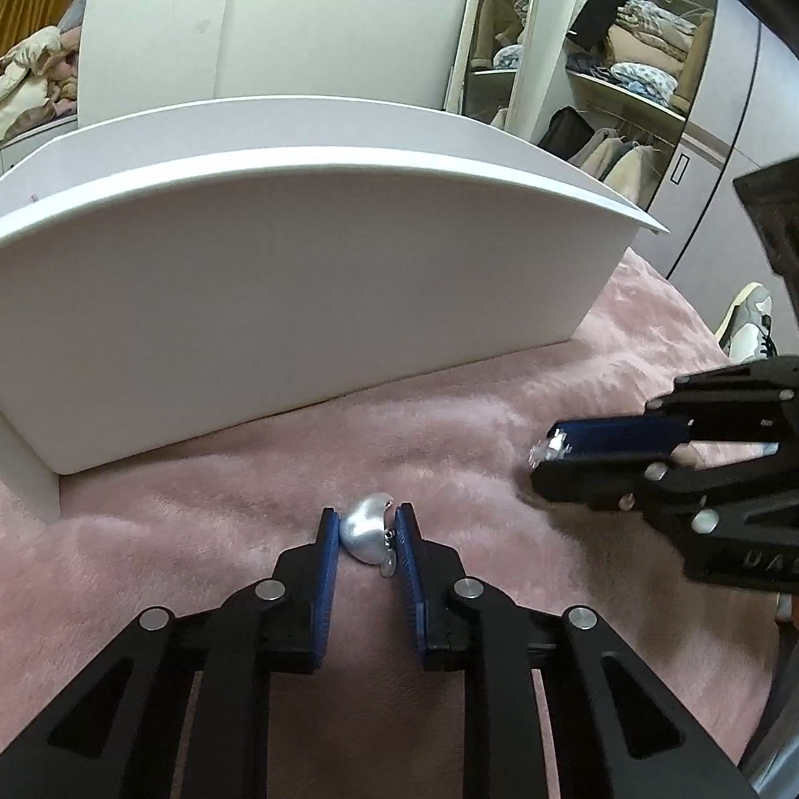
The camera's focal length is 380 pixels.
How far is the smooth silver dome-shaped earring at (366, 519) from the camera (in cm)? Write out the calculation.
Physical size ≈ 2.2 cm
Edge pixels: (365, 496), (368, 564)
Size in the image = √((368 − 365)² + (564 − 496)²) = 68 px
Depth = focal length × physical size / size in the image = 380 × 2.2 / 68 = 12.3 cm
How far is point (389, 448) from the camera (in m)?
0.141
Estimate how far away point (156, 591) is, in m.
0.093
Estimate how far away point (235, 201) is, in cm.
6.5
